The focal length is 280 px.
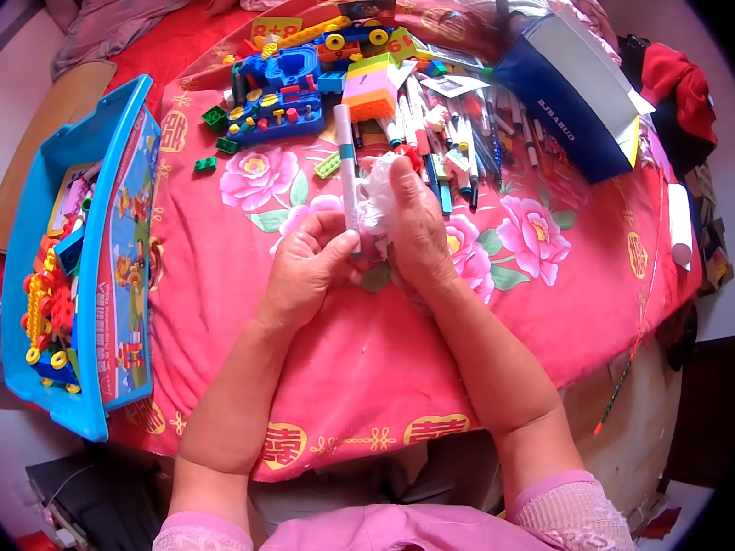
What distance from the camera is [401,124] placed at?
1.039 feet

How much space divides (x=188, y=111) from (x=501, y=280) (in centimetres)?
49.1

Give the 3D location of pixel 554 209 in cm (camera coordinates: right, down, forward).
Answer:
(25.9, -8.8, 31.7)

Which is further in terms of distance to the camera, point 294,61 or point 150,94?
point 150,94

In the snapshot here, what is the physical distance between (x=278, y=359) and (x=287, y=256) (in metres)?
0.10

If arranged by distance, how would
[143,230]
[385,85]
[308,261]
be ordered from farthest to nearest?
[385,85]
[143,230]
[308,261]

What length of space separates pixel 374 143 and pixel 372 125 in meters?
0.03

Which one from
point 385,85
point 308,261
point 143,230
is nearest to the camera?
point 308,261

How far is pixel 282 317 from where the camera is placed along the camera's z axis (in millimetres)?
226

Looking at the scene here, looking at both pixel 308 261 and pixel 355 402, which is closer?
pixel 308 261

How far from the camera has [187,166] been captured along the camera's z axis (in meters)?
0.30

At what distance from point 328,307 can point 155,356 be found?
23.3cm

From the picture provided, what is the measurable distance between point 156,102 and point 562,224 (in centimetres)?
71.8

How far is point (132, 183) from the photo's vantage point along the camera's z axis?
231 mm

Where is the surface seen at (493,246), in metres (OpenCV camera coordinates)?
(0.148, -0.033, 0.305)

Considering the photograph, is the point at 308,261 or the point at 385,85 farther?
the point at 385,85

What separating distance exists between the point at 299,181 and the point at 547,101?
0.41 meters

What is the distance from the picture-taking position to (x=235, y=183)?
311mm

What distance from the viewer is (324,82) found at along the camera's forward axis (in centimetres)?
29.7

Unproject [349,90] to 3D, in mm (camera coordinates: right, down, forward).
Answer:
(-19, -239, 307)

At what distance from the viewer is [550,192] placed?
1.065ft

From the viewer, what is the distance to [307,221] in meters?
0.25

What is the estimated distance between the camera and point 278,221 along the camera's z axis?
0.972 ft
